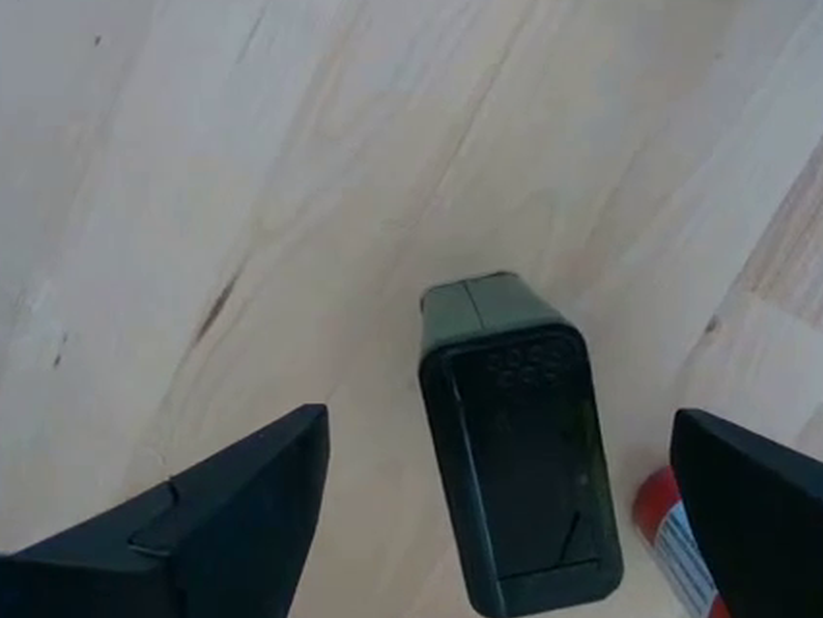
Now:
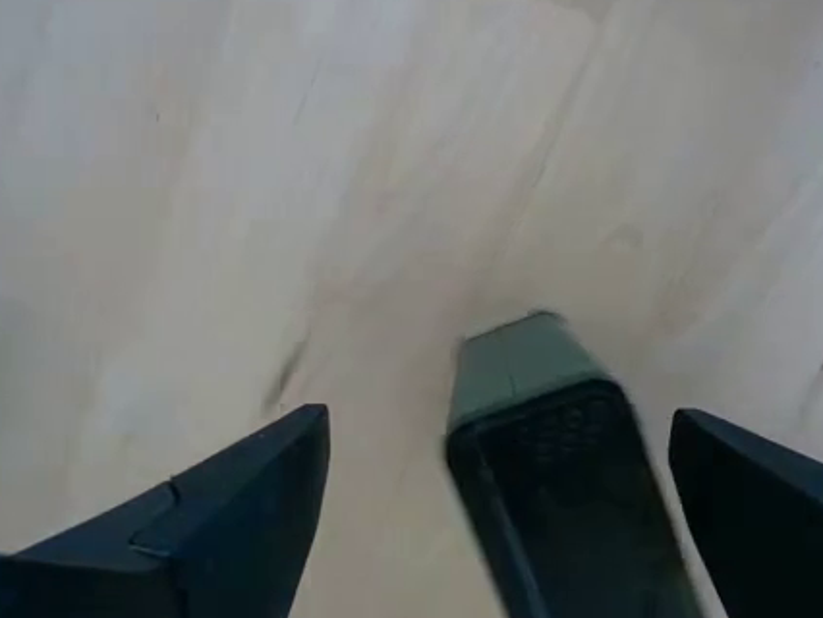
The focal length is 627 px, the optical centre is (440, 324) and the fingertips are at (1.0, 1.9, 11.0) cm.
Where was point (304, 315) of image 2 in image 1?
[239, 251]
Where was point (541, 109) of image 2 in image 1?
[475, 72]
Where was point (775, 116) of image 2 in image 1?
[681, 101]
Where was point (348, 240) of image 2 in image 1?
[286, 181]
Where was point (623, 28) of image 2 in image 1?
[552, 5]
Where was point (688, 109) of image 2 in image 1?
[606, 86]
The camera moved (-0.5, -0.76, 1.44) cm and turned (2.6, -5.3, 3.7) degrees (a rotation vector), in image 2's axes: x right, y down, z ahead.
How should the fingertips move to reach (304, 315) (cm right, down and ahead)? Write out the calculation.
In image 1: (239, 251)
Lens distortion: small
Without the rotation = (239, 251) rotated by (-2.6, 5.3, -3.7) degrees = (299, 292)
Shift in y = 292 − 315 = -23 px
Pixels from centre = 292 − 324 = -32 px
Depth = (focal length × move down − pixels from centre × move ahead) ÷ shift = (627 × (-0.76) − (-32) × 1.44) ÷ (-23) = (-476.52 − (-46.08)) ÷ (-23) = -430.44 ÷ (-23) = 18.7 cm
Right of the camera = (x − centre x) × depth ÷ focal length = (304 − 440) × 18.7 ÷ 627 = -4.1 cm
Down from the camera = (y − centre y) × depth ÷ focal length = (315 − 324) × 18.7 ÷ 627 = -0.3 cm
From the fingertips = (right, down, depth) − fingertips = (-4.1, -0.3, 18.7) − (1.0, 1.9, 11.0) = (-5.1, -2.2, 7.7) cm
Would the fingertips close on that exact spot? no
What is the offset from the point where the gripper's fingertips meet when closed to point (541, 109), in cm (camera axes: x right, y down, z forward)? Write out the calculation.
In image 1: (475, 72)
Lens distortion: small
Without the rotation = (475, 72) rotated by (-2.6, 5.3, -3.7) degrees = (517, 99)
Shift in x = 517 − 541 = -24 px
Pixels from centre = 517 − 440 = 77 px
Depth = (focal length × move right − pixels from centre × move ahead) ÷ shift = (627 × (-0.5) − 77 × 1.44) ÷ (-24) = (-313.5 − 110.88) ÷ (-24) = -424.38 ÷ (-24) = 17.7 cm
Right of the camera = (x − centre x) × depth ÷ focal length = (541 − 440) × 17.7 ÷ 627 = 2.9 cm
Down from the camera = (y − centre y) × depth ÷ focal length = (109 − 324) × 17.7 ÷ 627 = -6.1 cm
From the fingertips = (right, down, depth) − fingertips = (2.9, -6.1, 17.7) − (1.0, 1.9, 11.0) = (1.9, -8.0, 6.7) cm
Would the fingertips close on that exact spot? no
